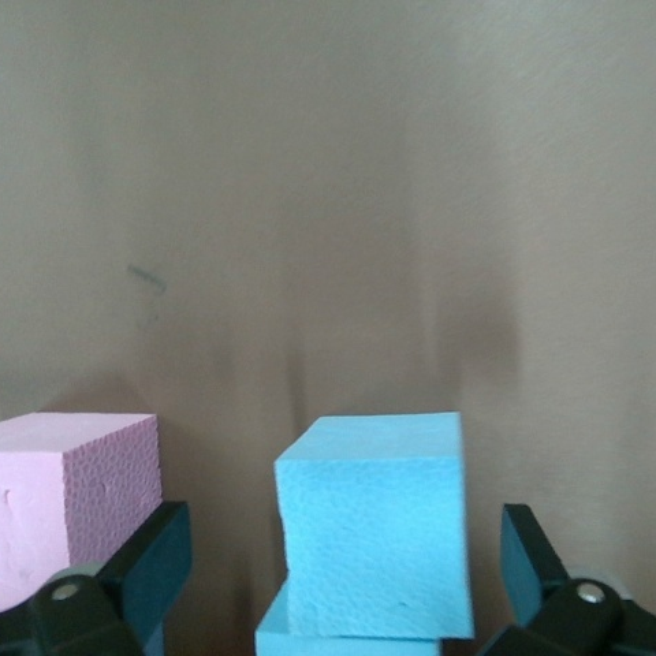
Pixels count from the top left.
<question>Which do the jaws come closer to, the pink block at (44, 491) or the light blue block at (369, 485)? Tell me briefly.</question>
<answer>I'd say the light blue block.</answer>
